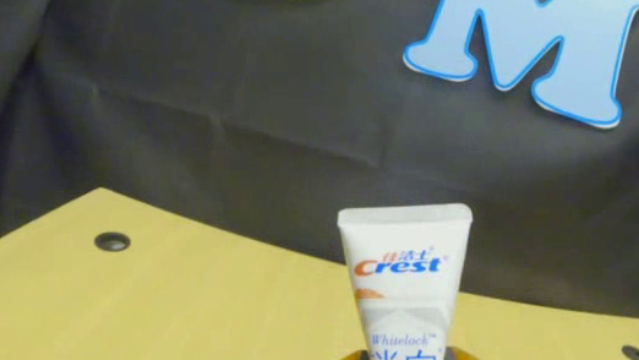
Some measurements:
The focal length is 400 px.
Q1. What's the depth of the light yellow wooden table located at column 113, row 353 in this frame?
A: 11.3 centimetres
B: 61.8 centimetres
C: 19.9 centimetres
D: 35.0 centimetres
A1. D

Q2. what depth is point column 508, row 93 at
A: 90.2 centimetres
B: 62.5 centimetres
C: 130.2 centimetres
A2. B

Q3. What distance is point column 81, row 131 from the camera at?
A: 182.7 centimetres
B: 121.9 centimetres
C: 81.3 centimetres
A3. C

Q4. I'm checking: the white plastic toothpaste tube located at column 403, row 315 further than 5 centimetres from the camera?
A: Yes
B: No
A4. A

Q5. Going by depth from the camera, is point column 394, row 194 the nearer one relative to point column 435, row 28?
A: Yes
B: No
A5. B

